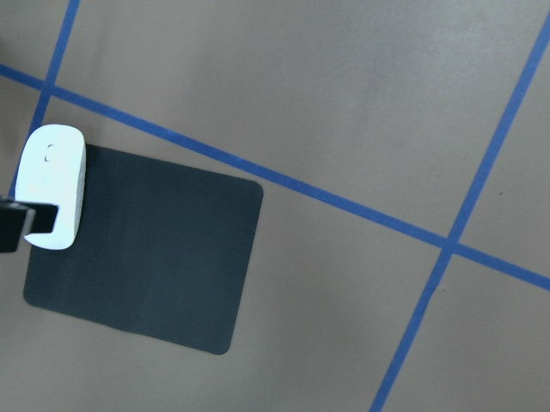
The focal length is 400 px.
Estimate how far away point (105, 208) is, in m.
0.371
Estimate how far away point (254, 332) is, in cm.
36.6
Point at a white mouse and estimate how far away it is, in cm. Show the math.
Location: (52, 166)
Edge pixels: (16, 182), (82, 190)
Apparent size = sqrt((82 - 16)**2 + (190 - 182)**2) = 66 px
True size ~ 5.7 cm
Depth = focal length * true size / apparent size = 400 * 5.7 / 66 = 34.5 cm
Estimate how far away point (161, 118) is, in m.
0.361
